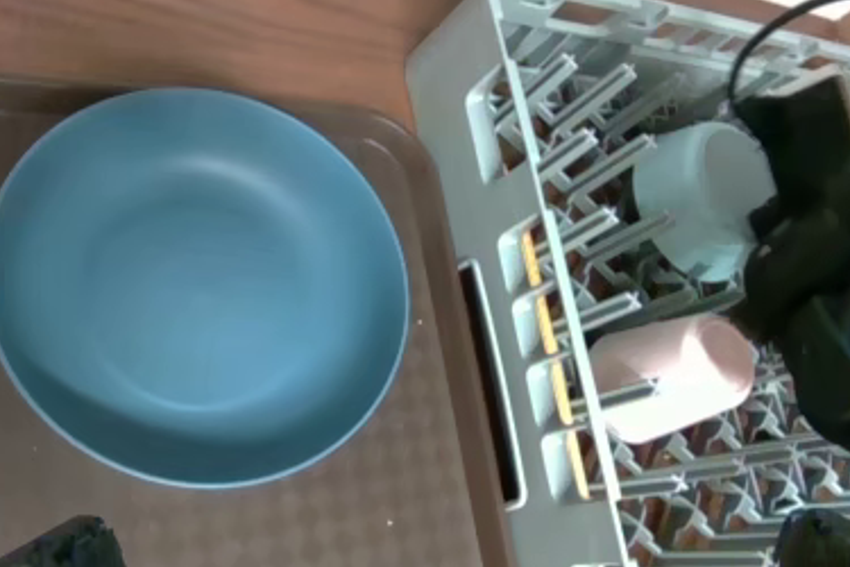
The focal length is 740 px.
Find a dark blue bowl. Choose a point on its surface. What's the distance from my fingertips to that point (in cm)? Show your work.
Where the fingertips would meet: at (437, 552), depth ≈ 9.5 cm
Dark blue bowl: at (196, 286), depth ≈ 39.6 cm
Forward = object depth - fingertip depth = 39.6 - 9.5 = 30.1 cm
Right of the fingertips ≈ -13.3 cm
Down from the fingertips ≈ -3.6 cm
Distance = √(forward² + right² + down²) = √(30.1² + (-13.3)² + (-3.6)²) = 33.1 cm
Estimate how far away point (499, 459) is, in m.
0.44
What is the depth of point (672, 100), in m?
0.59
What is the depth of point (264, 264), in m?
0.42
